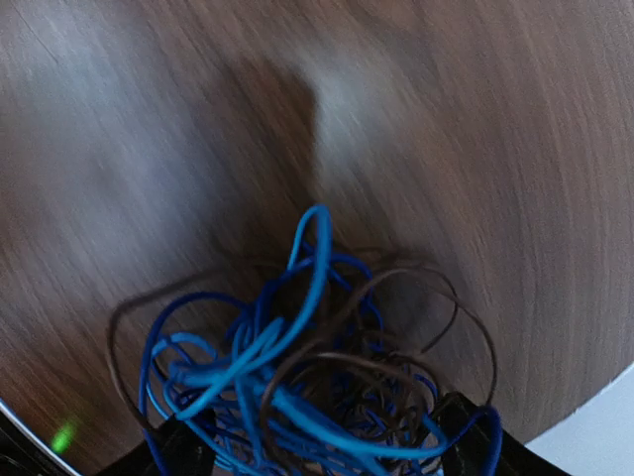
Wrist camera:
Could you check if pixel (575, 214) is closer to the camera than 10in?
Yes

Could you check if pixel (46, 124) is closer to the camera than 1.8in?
No

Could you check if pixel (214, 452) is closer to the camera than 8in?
Yes

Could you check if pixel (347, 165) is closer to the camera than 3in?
No

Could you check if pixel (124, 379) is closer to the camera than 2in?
No

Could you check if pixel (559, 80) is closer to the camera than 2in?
No

